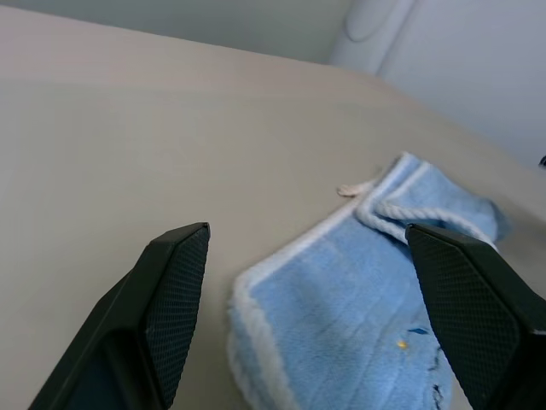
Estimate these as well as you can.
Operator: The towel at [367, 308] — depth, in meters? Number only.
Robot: 0.181
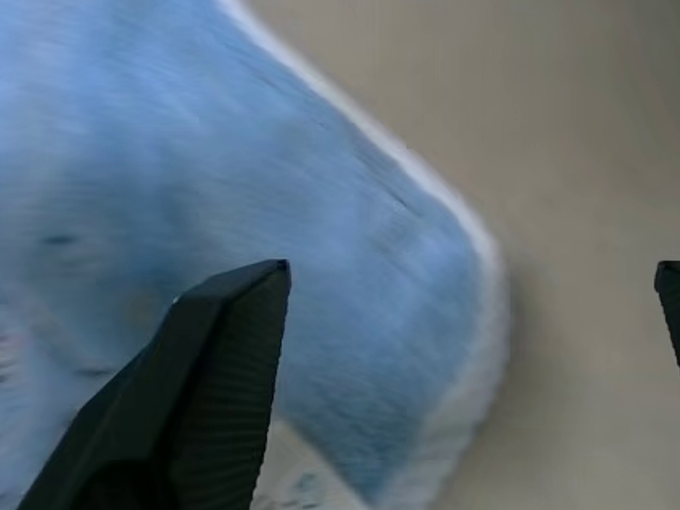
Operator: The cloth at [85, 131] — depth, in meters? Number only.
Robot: 0.158
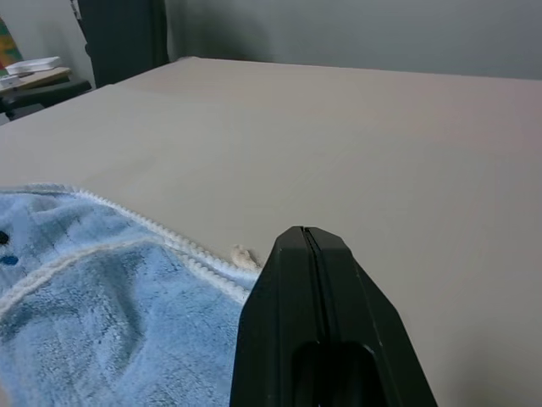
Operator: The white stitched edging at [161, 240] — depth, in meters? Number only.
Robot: 0.215
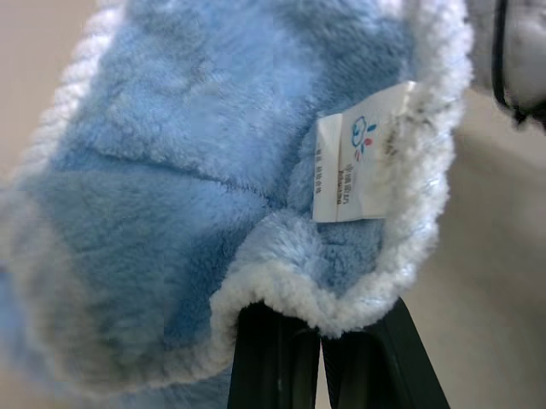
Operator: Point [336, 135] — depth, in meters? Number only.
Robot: 0.085
